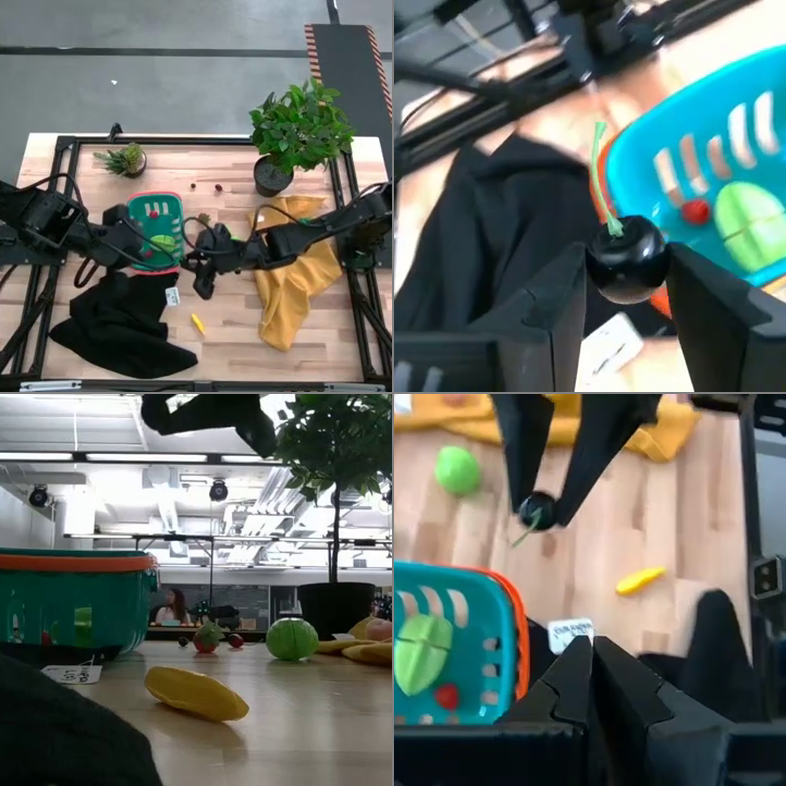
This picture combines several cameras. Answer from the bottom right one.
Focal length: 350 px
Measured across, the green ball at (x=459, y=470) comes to 0.051 meters.
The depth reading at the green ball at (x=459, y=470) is 0.392 meters.
